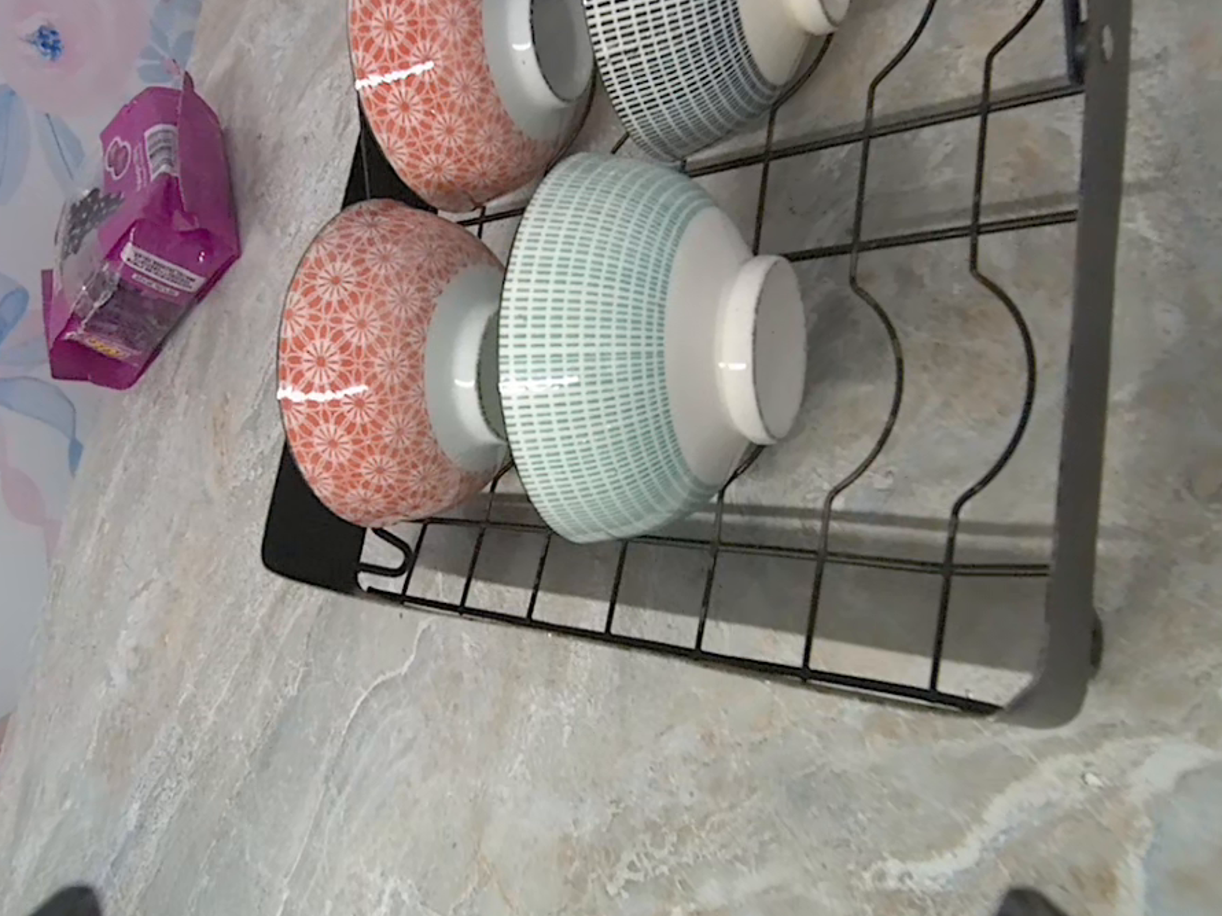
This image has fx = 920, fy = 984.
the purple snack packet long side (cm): 19.5
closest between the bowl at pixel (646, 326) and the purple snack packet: bowl
